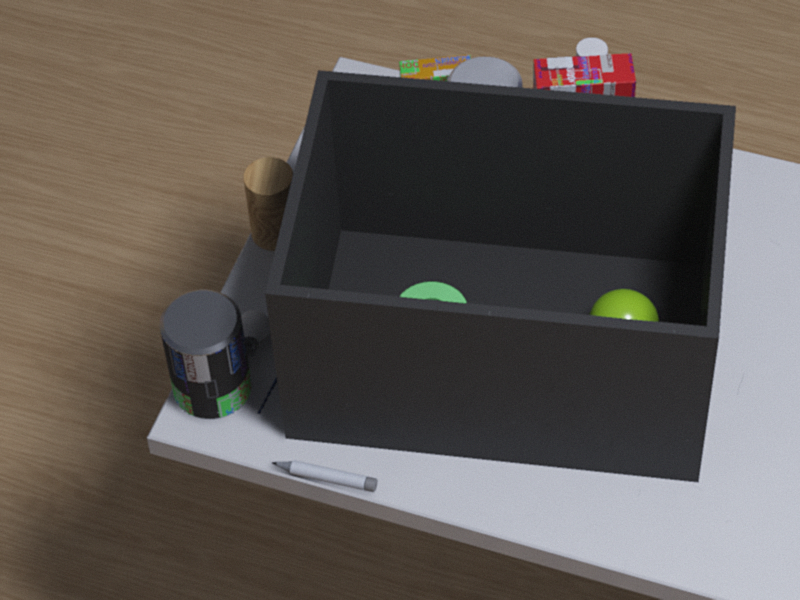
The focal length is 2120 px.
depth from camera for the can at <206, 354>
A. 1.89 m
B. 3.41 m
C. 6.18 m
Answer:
A
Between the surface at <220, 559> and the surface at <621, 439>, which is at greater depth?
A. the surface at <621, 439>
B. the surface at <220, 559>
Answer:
B
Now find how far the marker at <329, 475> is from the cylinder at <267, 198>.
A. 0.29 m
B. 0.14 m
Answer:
A
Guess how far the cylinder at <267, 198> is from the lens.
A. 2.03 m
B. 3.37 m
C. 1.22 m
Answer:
A
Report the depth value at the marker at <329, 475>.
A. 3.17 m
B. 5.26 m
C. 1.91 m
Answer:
C
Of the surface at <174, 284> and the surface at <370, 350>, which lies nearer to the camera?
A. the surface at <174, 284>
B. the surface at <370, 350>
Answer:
B
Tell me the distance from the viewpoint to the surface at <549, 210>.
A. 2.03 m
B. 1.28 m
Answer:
A
